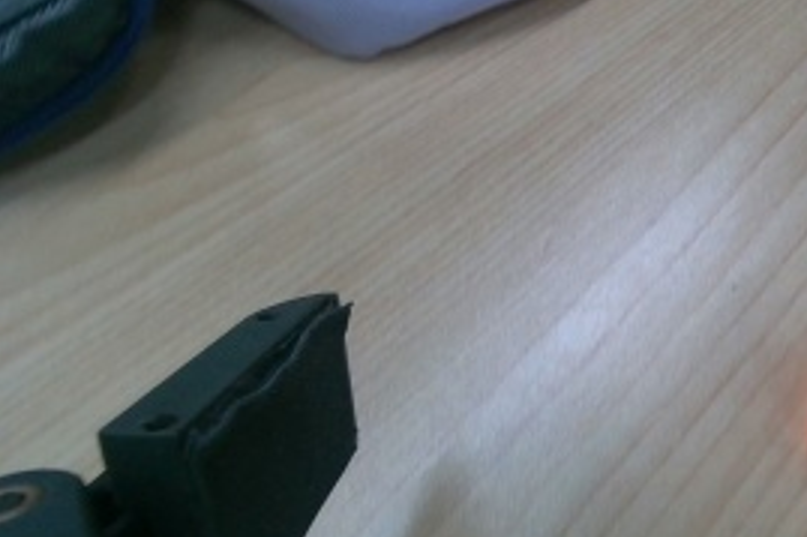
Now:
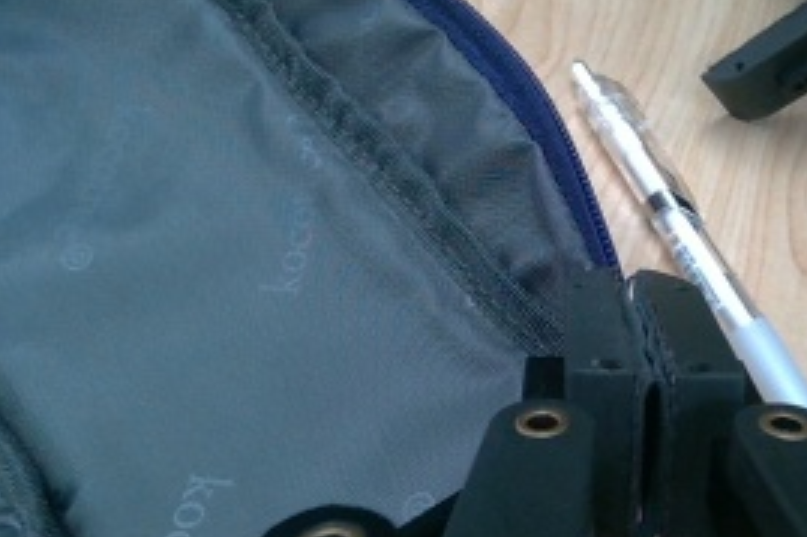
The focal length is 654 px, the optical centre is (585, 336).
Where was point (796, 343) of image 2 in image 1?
out of view
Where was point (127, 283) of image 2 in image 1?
out of view
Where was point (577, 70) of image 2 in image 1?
out of view
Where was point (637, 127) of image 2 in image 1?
out of view
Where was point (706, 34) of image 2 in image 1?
out of view
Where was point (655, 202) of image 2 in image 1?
out of view
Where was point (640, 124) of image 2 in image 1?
out of view
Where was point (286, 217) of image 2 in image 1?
out of view
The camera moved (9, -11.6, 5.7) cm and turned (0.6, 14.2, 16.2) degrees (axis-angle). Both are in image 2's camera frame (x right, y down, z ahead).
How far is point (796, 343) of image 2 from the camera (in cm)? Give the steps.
Same point in image 1: out of view, so can't triangulate
Estimated depth ≈ 16.8 cm
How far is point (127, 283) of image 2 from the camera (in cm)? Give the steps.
Same point in image 1: out of view, so can't triangulate
Estimated depth ≈ 15.4 cm
